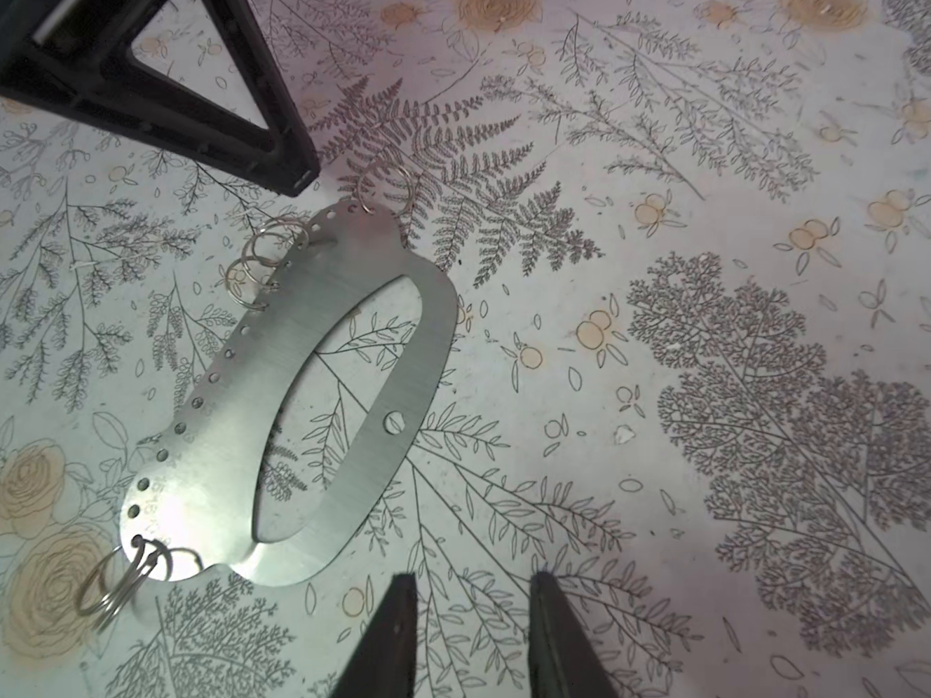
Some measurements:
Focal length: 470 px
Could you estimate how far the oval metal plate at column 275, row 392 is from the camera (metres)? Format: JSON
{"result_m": 0.179}
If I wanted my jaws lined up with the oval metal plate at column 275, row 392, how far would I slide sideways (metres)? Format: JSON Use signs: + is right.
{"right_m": -0.073}
